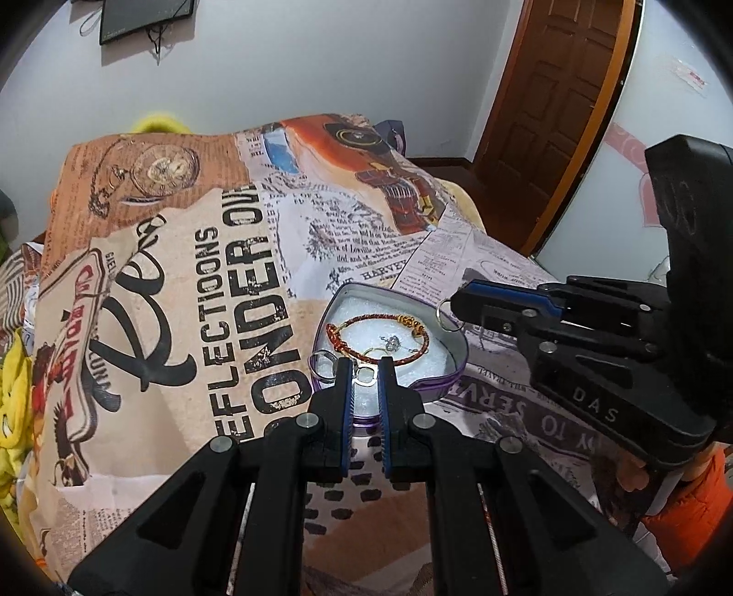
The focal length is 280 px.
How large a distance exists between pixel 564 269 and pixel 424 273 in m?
1.13

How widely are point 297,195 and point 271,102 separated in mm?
1109

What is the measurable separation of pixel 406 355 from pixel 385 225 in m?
0.19

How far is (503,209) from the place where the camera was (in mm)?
1693

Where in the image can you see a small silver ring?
(365,377)

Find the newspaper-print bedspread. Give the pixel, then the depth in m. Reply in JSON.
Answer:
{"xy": [229, 257], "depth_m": 0.224}

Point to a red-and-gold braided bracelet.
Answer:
[358, 333]

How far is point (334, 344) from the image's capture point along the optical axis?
16.9cm

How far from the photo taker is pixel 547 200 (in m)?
1.46

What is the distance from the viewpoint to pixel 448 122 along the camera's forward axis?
1.63 m

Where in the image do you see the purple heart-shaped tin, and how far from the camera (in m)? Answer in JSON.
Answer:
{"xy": [458, 362], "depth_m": 0.166}

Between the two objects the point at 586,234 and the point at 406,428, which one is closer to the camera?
the point at 406,428

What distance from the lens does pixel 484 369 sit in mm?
193

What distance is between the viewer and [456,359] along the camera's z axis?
168 millimetres

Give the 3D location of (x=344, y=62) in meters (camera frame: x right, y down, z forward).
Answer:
(-0.109, -1.120, 1.009)

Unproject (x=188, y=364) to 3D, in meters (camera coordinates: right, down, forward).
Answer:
(-0.125, 0.048, 0.164)

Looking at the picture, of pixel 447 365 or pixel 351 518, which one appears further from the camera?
pixel 447 365

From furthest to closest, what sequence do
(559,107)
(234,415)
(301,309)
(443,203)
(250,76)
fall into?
1. (559,107)
2. (250,76)
3. (443,203)
4. (301,309)
5. (234,415)

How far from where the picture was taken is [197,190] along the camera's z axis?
34.0 centimetres

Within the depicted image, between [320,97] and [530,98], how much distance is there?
52.87 inches

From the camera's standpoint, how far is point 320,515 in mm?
120
